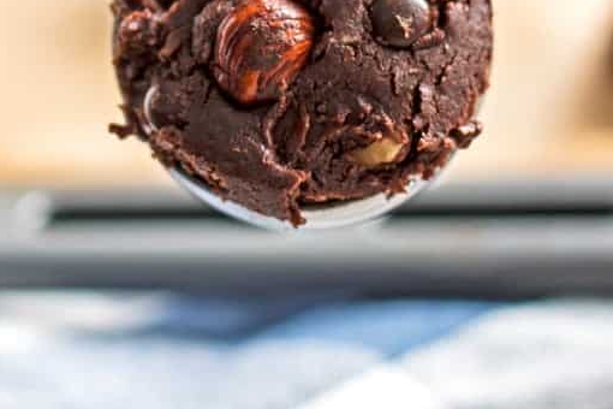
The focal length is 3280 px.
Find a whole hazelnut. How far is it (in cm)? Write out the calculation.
Location: (261, 48)
Opposite edges: (231, 96), (292, 0)
Size in pixels = sqrt((292 - 231)^2 + (96 - 0)^2) = 114 px
Actual size: about 1.4 cm
Depth = focal length * actual size / size in pixels = 3280 * 1.4 / 114 = 40.3 cm
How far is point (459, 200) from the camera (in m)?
0.547
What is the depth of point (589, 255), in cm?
52.5
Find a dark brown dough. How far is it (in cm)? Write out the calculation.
Location: (303, 37)
Opposite edges: (115, 64), (491, 12)
Size in pixels = sqrt((491 - 115)^2 + (64 - 12)^2) = 380 px
Actual size: about 4.9 cm
Depth = focal length * actual size / size in pixels = 3280 * 4.9 / 380 = 42.3 cm
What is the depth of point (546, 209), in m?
0.546
